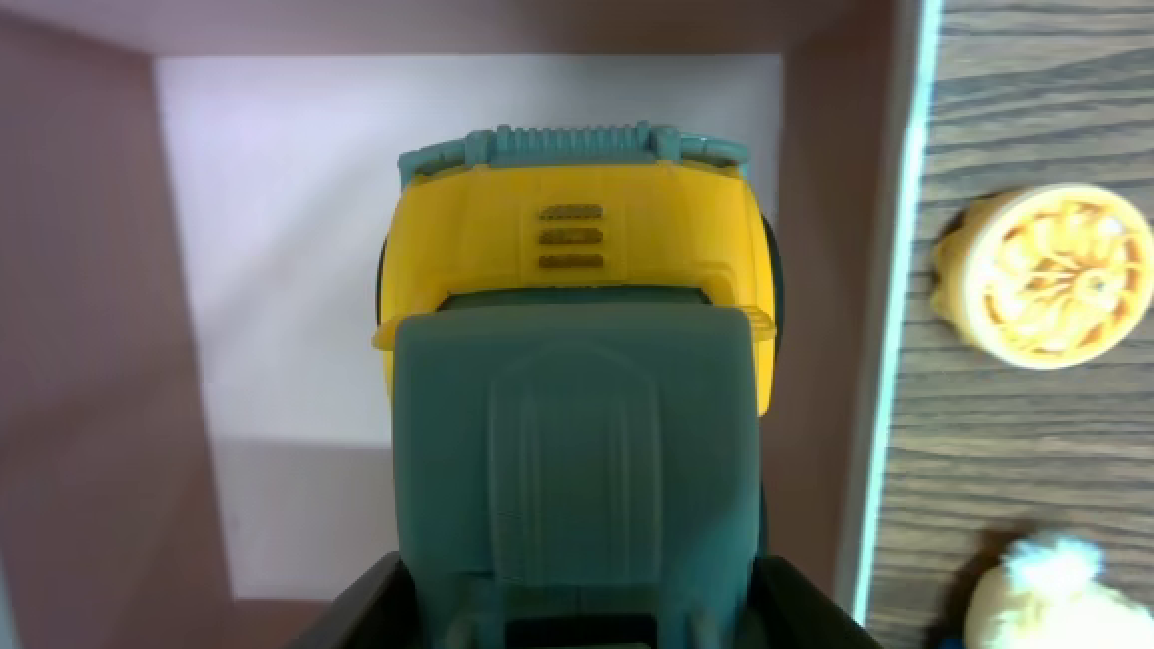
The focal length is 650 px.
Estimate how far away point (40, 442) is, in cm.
15.7
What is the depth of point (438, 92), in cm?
19.5
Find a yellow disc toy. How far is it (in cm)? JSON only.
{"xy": [1047, 260], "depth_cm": 17.9}
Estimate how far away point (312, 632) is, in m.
0.070
